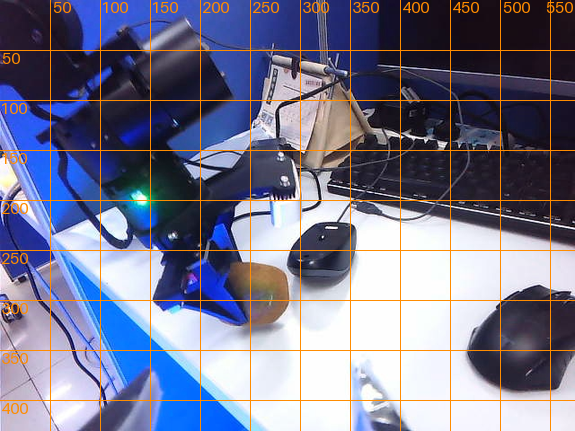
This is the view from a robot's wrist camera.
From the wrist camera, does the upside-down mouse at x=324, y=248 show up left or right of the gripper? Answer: right
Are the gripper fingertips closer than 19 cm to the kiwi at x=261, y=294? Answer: no
